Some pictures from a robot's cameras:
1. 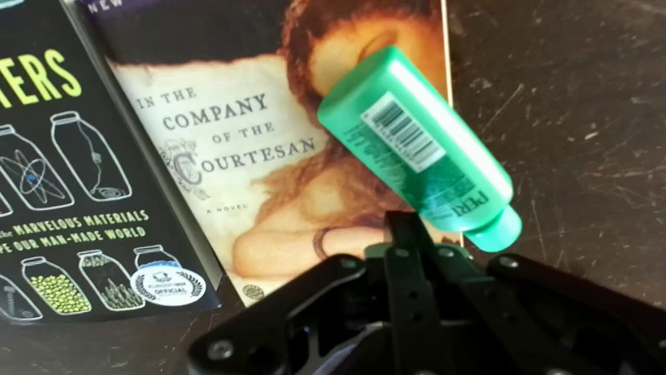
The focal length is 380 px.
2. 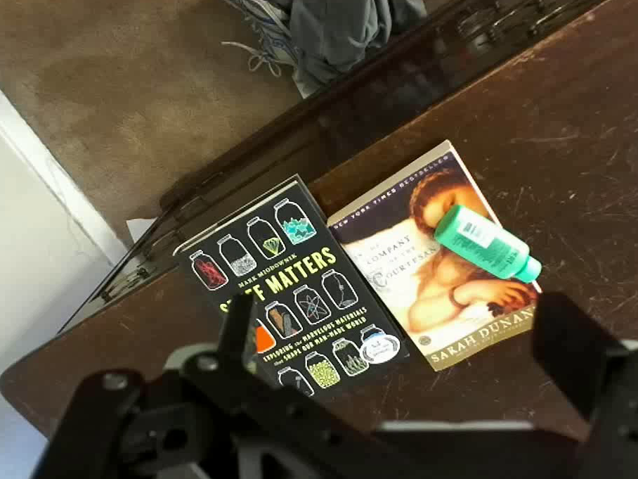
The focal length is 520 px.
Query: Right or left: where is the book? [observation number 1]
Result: left
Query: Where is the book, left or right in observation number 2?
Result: right
